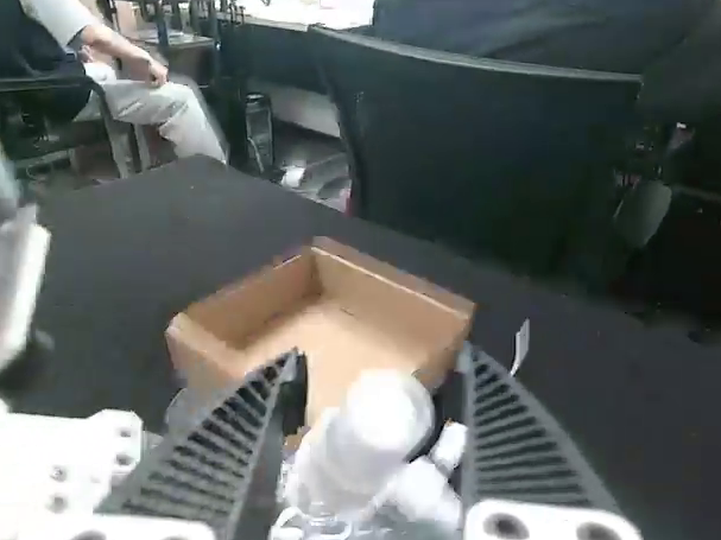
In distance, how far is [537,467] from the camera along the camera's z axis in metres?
0.089

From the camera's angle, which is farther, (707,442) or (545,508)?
(707,442)

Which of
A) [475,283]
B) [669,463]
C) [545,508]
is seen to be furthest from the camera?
[475,283]

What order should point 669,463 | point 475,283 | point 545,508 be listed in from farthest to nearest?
point 475,283 > point 669,463 > point 545,508

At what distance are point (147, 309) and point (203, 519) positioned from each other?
0.364 metres

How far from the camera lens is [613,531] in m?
0.074

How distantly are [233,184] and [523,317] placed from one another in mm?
330

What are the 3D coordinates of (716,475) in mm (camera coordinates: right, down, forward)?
(206, 119, 305)

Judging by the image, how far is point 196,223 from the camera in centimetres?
50.6

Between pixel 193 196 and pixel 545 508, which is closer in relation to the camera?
pixel 545 508

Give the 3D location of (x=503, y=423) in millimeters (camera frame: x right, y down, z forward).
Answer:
(27, 29, 99)

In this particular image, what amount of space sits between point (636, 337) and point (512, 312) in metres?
0.089

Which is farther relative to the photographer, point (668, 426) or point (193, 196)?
point (193, 196)

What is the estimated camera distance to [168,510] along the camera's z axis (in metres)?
0.076

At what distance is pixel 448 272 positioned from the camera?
460 millimetres

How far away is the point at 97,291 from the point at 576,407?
361 millimetres

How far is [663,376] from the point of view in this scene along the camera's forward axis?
364 mm

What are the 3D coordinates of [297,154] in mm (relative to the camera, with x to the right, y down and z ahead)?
(-279, -511, 2382)

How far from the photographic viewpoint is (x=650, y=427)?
0.330 meters

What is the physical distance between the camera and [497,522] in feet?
0.249

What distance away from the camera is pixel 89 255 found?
460mm

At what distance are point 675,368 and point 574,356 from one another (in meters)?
0.068

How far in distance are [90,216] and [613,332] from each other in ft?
1.528
